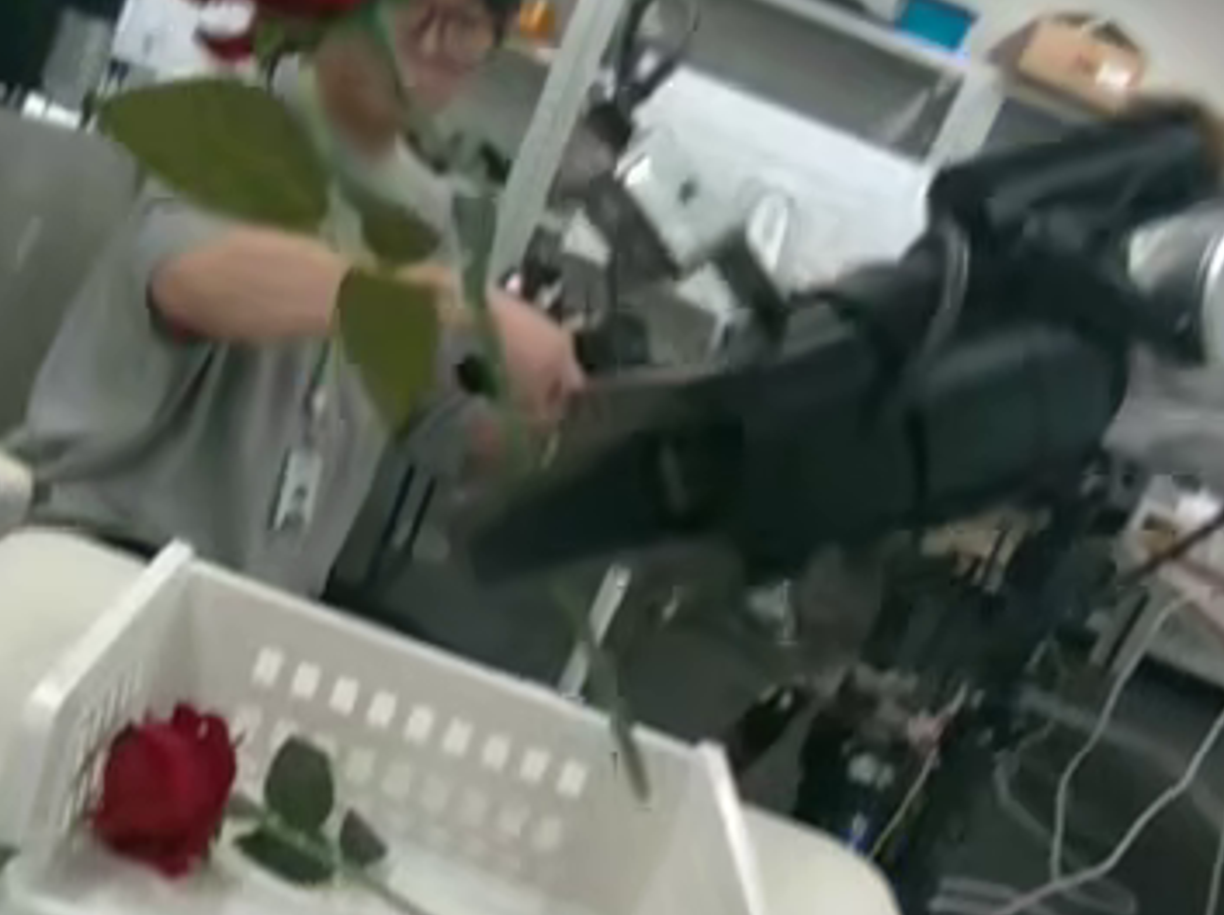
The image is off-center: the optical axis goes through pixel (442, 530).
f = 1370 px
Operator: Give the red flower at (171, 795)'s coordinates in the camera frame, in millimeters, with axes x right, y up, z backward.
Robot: (-135, -132, -681)
